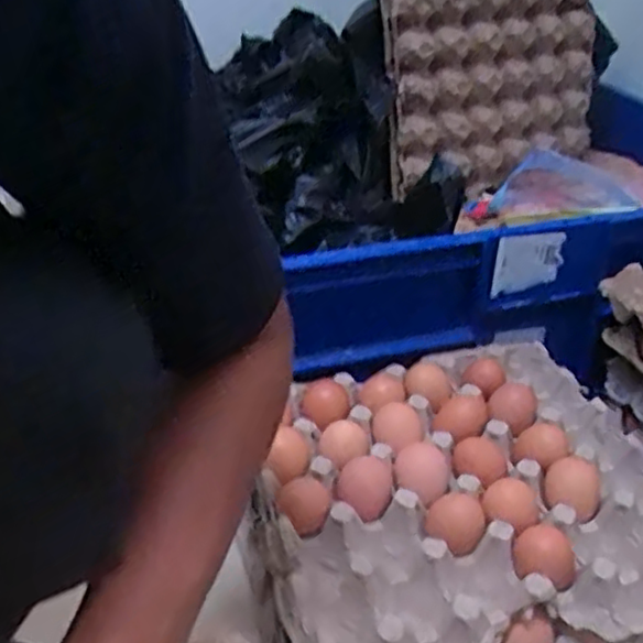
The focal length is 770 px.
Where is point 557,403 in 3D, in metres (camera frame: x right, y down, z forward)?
(0.211, 0.073, 0.681)

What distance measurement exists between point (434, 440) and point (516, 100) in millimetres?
554

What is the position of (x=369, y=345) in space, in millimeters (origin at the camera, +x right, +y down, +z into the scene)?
(45, 22, 727)

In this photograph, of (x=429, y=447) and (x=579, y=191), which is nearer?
(x=429, y=447)

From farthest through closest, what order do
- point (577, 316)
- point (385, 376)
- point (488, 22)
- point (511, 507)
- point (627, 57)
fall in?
1. point (627, 57)
2. point (488, 22)
3. point (577, 316)
4. point (385, 376)
5. point (511, 507)

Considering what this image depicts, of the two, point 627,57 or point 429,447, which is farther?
point 627,57

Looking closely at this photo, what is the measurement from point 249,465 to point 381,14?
2.138 ft

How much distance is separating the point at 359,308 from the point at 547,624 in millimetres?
330

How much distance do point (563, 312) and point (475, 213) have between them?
204 mm

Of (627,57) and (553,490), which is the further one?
(627,57)

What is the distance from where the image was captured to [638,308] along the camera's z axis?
0.701m

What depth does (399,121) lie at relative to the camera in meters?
0.922

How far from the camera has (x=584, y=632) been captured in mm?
494

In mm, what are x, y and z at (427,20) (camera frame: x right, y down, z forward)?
(121, -344, 869)

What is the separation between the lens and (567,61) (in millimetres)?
984

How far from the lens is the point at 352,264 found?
732mm

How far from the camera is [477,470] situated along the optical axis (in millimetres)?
571

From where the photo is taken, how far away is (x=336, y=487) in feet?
1.882

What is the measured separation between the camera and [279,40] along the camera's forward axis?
0.851 metres

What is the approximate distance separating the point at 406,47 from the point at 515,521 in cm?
57.5

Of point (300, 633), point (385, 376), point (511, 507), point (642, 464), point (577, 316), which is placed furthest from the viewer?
point (577, 316)

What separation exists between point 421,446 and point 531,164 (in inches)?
22.37

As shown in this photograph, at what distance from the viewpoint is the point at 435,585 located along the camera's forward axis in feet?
1.659
